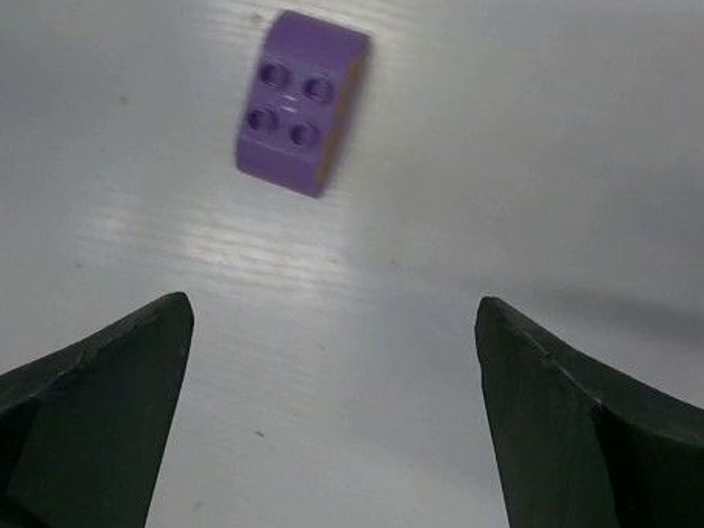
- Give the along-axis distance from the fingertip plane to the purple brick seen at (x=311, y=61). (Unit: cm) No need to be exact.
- Roughly 10 cm ahead of the tips.
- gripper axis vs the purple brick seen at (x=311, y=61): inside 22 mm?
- Yes.
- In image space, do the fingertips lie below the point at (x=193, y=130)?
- Yes.
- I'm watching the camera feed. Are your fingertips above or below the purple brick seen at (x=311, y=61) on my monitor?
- The fingertips appear below the purple brick seen at (x=311, y=61) in the photo.
